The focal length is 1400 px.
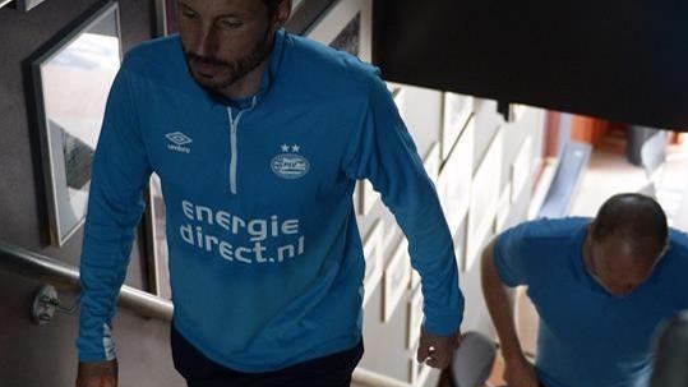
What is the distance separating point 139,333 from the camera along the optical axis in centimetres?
363

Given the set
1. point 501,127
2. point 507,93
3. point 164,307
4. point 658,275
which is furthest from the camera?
point 501,127

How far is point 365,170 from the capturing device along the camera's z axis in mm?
2532

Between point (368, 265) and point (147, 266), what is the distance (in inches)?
98.7

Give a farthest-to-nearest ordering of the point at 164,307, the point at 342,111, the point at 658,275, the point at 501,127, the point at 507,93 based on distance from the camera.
the point at 501,127
the point at 507,93
the point at 658,275
the point at 164,307
the point at 342,111

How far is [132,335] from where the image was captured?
3.58m

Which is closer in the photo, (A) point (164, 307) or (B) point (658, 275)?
(A) point (164, 307)

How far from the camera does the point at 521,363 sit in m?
4.09

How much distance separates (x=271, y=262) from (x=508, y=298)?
1.73 m

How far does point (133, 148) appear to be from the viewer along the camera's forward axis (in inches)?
100

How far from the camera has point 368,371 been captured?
5625mm

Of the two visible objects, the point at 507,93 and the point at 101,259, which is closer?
the point at 101,259

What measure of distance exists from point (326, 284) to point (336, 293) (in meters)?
0.04

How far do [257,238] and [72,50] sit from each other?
80 cm

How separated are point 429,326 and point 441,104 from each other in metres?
4.02

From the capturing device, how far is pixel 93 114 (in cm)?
322

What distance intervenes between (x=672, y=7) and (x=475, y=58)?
0.78m

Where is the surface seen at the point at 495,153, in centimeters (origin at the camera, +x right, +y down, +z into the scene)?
(91, -24, 848)

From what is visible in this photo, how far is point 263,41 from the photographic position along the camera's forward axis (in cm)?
234

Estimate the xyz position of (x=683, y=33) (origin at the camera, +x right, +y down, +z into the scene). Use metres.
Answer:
(1.26, -0.60, 5.31)

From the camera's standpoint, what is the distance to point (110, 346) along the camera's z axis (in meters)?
2.70

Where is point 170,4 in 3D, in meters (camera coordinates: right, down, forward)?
(-0.46, -0.50, 3.65)

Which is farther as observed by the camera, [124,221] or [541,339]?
[541,339]
